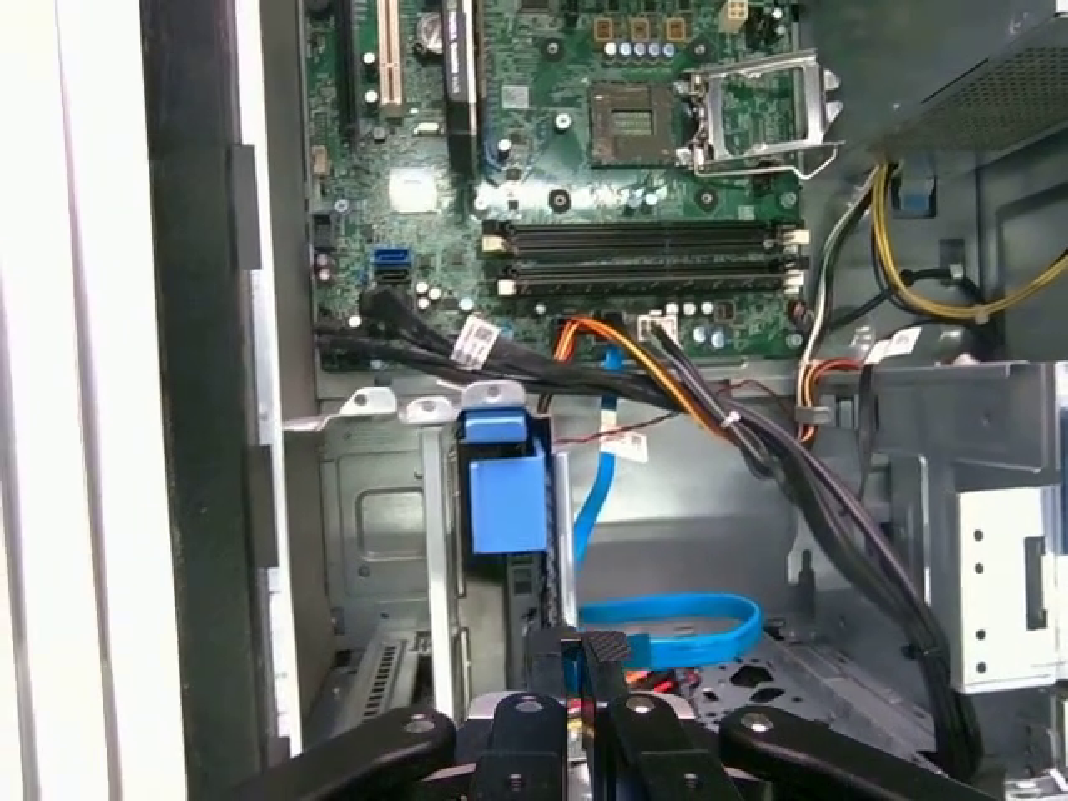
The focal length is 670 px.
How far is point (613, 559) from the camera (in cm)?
35.2
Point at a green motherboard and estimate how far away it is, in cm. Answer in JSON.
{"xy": [524, 204], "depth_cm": 32.7}
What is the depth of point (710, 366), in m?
0.346
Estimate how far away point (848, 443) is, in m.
0.296
